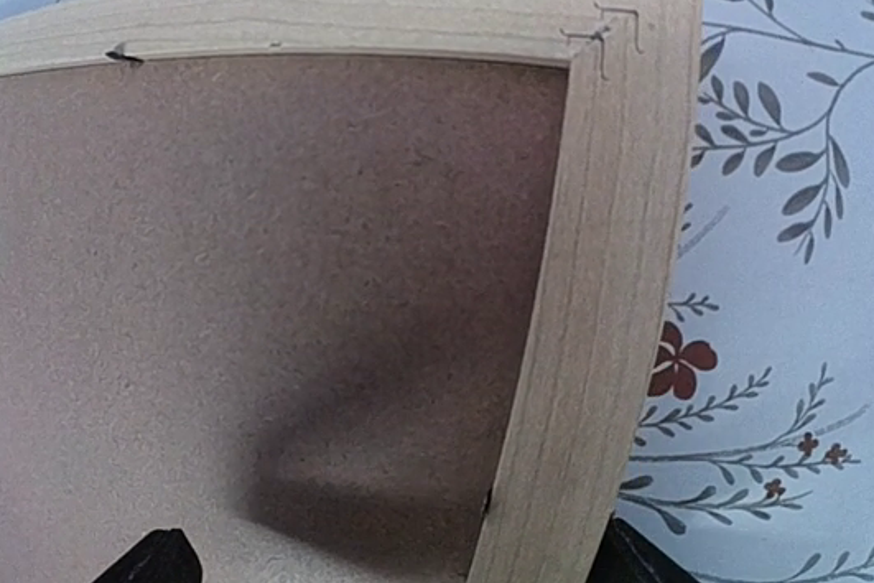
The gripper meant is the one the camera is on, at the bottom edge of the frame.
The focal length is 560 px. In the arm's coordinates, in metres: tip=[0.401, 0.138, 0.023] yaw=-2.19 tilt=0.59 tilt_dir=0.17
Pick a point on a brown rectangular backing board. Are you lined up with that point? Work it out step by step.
Brown rectangular backing board: pixel (213, 297)
Going straight down, the gripper lands at: (400, 544)
Offset right in the image ≈ -0.039 m
Offset up in the image ≈ 0.047 m
Image right, in the arm's axes = (cos(yaw), sin(yaw)) = (cos(-2.19), sin(-2.19)) = (-0.580, -0.814)
Image up, in the arm's axes = (-sin(yaw), cos(yaw)) = (0.814, -0.580)
Move = offset right · image right + offset up · image up = -0.039 · (-0.580, -0.814) + 0.047 · (0.814, -0.580) = (0.061, 0.004) m
Target = tip + move = (0.401, 0.138) + (0.061, 0.004) = (0.462, 0.142) m
Length of the move = √(0.061² + 0.004²) = 0.061 m
Lined up (within 0.02 m)? 0.061 ≥ 0.02, so no
